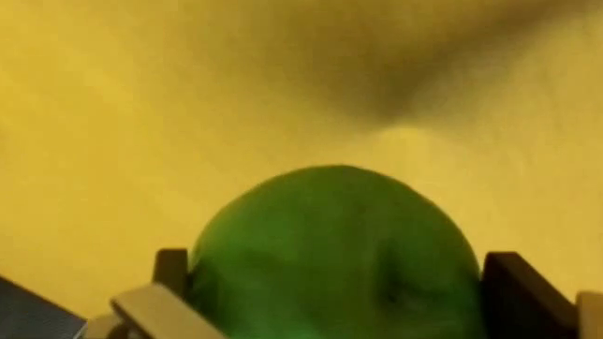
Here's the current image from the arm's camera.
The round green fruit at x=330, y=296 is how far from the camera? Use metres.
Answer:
0.137 m
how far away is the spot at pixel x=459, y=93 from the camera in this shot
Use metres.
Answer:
0.220 m
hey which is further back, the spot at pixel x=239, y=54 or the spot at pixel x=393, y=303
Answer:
The spot at pixel x=239, y=54
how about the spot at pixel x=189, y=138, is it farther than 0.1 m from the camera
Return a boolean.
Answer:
True
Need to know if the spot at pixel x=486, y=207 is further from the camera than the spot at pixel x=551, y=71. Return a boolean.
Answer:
True
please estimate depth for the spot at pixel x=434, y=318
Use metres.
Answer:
0.148 m
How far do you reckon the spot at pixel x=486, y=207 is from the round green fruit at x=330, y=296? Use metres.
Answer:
0.160 m
